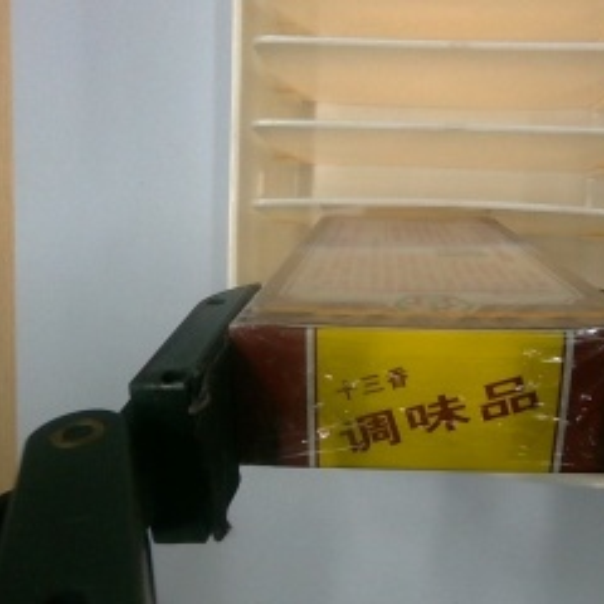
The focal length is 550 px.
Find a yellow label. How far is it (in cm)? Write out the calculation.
Pixel: (436, 398)
Edge pixels: (316, 396), (560, 402)
Apparent span = √((560 - 316)² + (402 - 396)²) = 244 px
True span ≈ 3.0 cm
Depth = focal length × true span / apparent span = 550 × 3.0 / 244 = 6.8 cm
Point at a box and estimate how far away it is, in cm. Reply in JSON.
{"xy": [436, 356], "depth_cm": 6.6}
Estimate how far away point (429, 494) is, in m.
0.241
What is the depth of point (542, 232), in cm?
20.7
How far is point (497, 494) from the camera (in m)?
0.239
